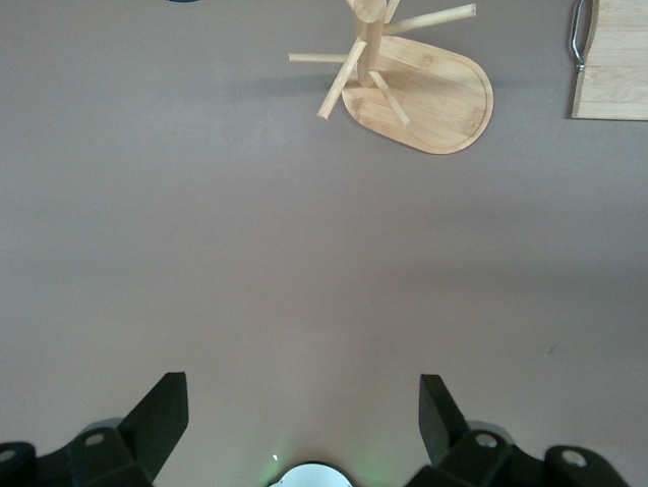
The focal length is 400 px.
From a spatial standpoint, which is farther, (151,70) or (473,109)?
(151,70)

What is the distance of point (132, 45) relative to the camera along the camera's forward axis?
59.2 centimetres

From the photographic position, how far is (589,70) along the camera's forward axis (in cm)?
53.2

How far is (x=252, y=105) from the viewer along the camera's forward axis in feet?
1.95

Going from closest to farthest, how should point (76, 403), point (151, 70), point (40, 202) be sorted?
point (151, 70), point (40, 202), point (76, 403)

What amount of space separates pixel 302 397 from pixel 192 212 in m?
0.37

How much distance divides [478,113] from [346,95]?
7.52 inches

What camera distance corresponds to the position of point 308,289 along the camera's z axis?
64.8cm

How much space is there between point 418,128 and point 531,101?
6.48 inches

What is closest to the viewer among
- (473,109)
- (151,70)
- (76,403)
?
(473,109)

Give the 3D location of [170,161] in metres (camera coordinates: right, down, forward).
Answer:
(-0.242, -0.129, 0.623)

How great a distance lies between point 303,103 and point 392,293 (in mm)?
325

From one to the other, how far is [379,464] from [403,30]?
2.262 ft

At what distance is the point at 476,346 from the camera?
2.110ft

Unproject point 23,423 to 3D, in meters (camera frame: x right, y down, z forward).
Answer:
(-0.576, 0.345, 0.753)

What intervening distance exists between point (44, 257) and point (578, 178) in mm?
871

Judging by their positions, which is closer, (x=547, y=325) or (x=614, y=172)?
(x=614, y=172)

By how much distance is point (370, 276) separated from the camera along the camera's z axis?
0.63m

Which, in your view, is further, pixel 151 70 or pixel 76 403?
pixel 76 403

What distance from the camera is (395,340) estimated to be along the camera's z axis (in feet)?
2.14

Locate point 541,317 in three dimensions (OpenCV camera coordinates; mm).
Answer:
(349, 118, 623)

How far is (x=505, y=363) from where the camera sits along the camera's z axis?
64.5 cm

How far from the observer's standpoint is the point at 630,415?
64.4 centimetres
